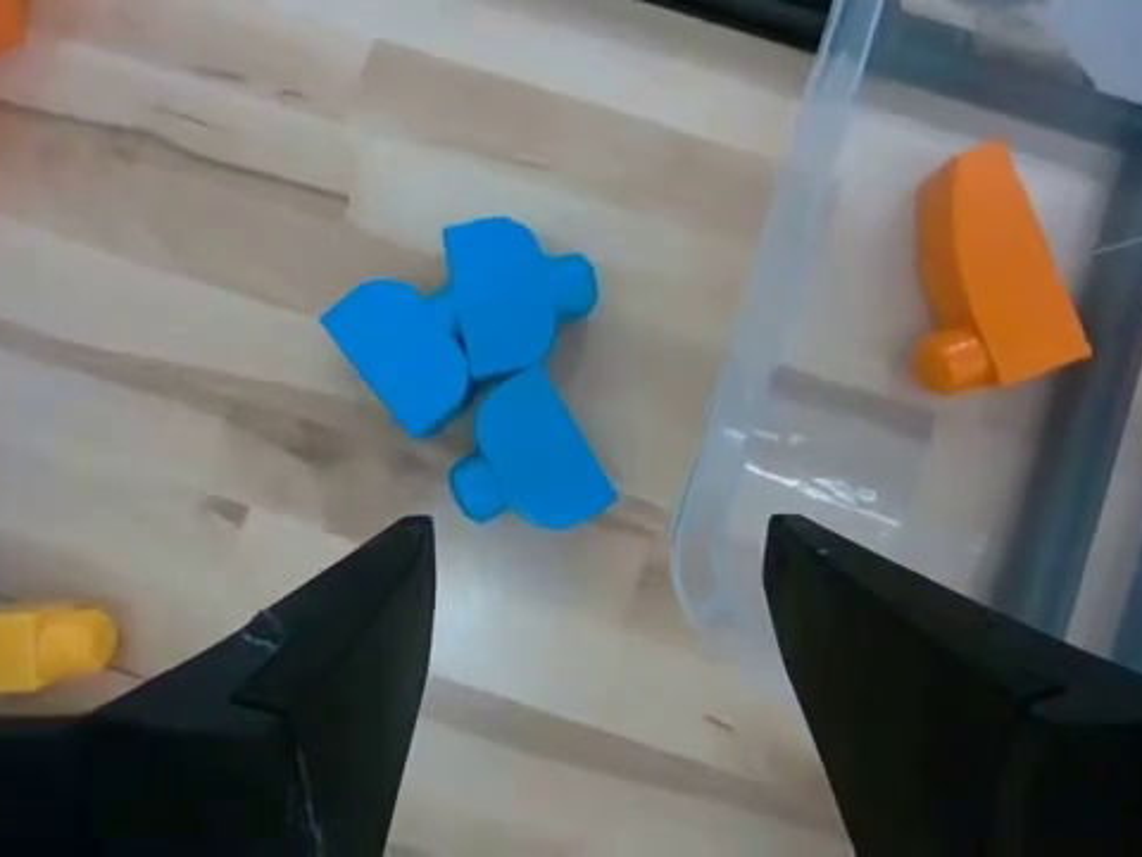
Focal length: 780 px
1. What gripper opening do I need for the blue block at (531, 472)?
A) 5.7 cm B) 11.9 cm
A
2. Give the 3D distance separating the orange block at (1007, 336) and the blue block at (531, 472).
A) 19.8 cm B) 1.9 cm C) 9.1 cm D) 4.2 cm
A
